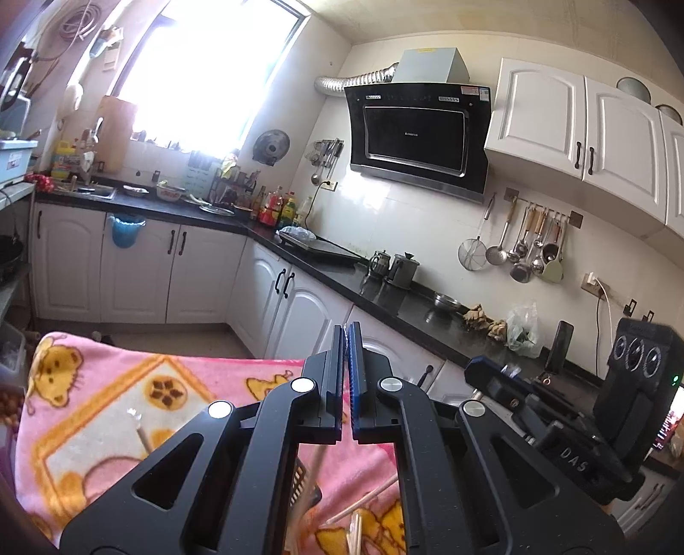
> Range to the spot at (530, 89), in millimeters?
721 millimeters
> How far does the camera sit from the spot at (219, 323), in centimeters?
152.3 centimeters
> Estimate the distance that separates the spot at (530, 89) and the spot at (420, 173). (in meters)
0.768 meters
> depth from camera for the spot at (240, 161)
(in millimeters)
1705 millimeters
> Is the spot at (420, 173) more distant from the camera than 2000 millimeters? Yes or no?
No
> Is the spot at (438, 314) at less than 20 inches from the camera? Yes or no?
No
